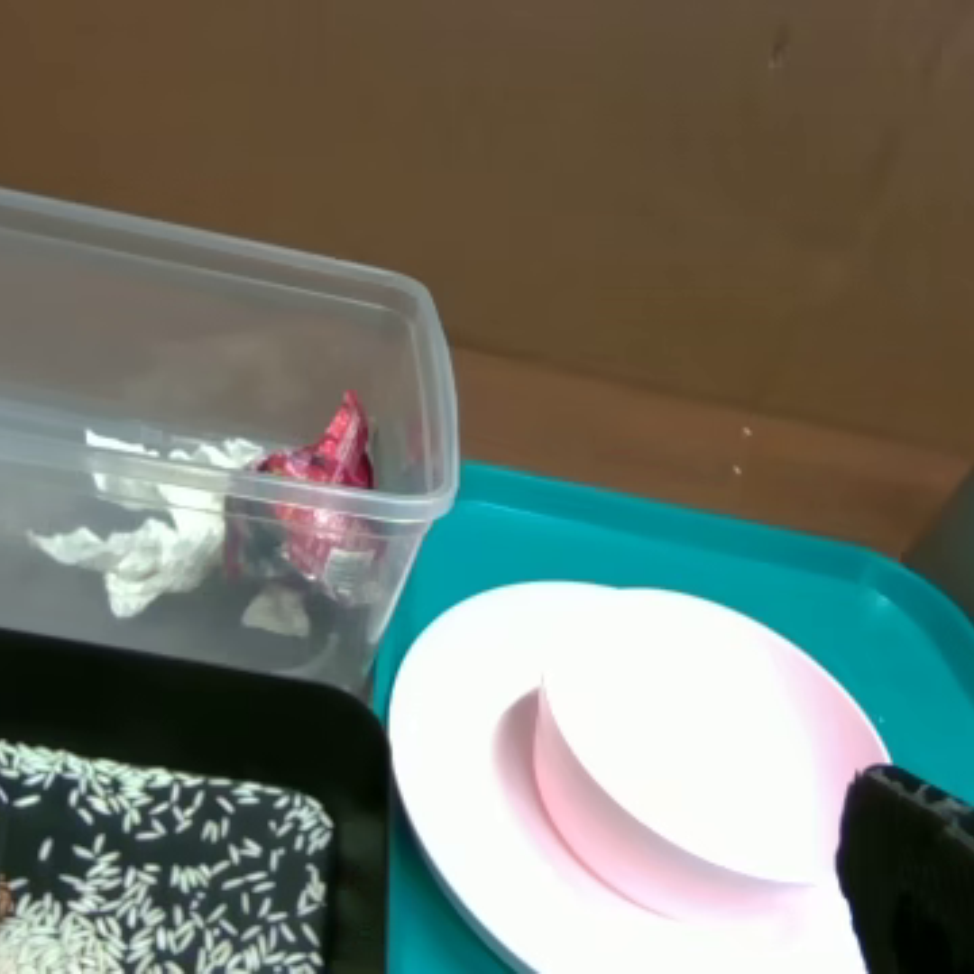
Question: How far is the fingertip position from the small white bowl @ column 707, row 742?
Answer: 21.9 centimetres

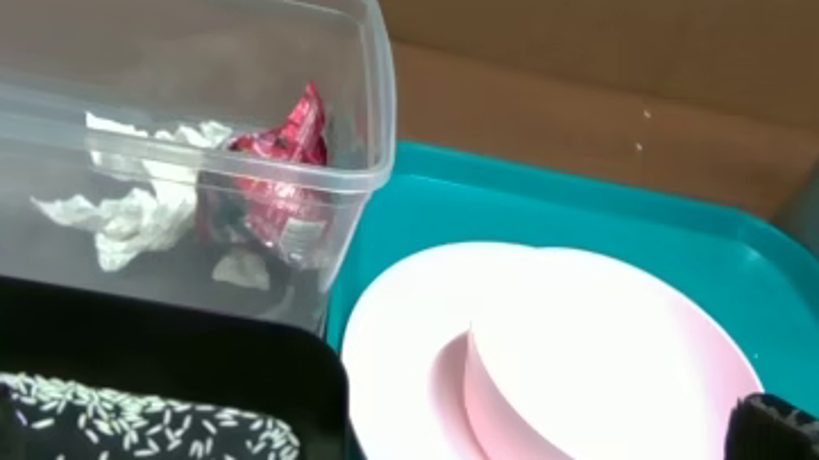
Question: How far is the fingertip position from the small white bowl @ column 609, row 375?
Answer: 21.8 centimetres

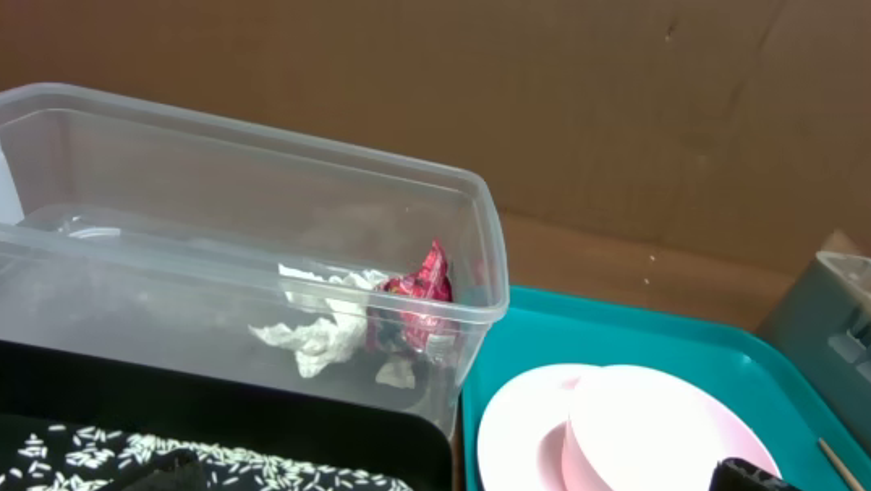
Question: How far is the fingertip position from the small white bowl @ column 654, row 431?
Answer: 24.1 centimetres

